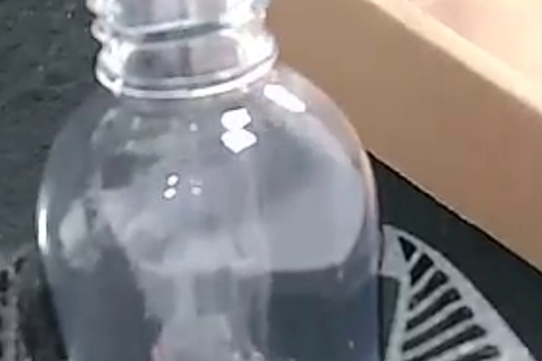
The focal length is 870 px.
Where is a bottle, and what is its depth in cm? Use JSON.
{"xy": [209, 221], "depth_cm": 10.6}
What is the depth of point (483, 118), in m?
0.232
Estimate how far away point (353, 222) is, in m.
0.114
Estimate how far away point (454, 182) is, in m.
0.251
